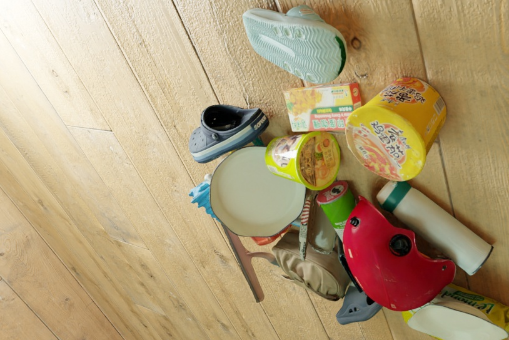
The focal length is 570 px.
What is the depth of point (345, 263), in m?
1.263
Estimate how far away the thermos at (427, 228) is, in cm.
104.9
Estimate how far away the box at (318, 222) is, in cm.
124.2
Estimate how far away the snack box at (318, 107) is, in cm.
101.5
